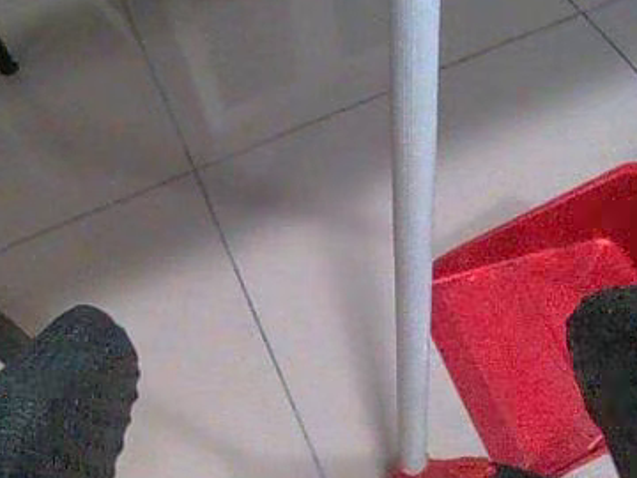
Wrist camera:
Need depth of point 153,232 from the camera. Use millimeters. Approx. 873 millimeters.
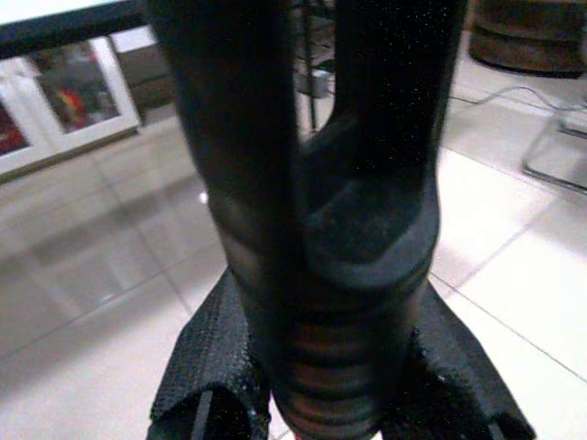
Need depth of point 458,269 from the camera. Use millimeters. Approx. 933 millimeters.
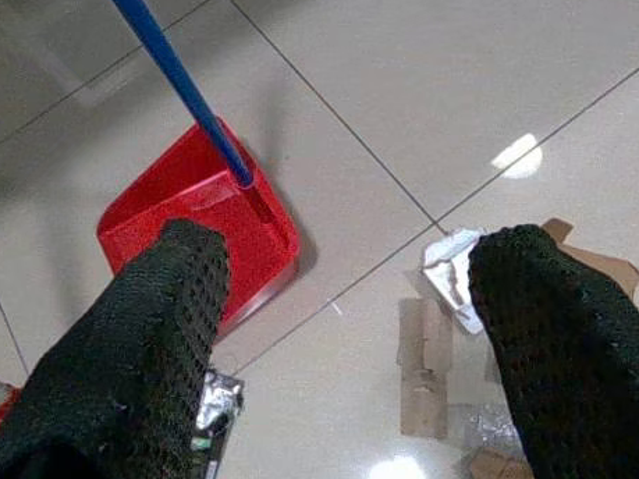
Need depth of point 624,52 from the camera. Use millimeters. Approx. 776 millimeters.
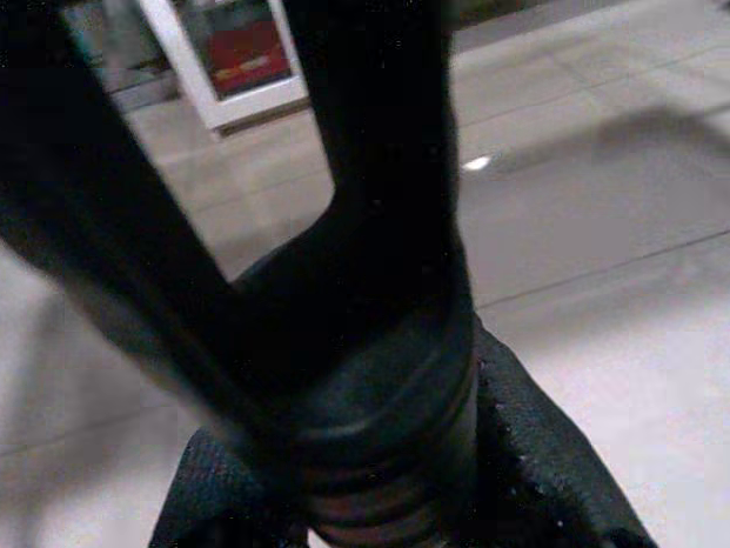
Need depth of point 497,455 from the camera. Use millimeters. Approx. 61 millimeters.
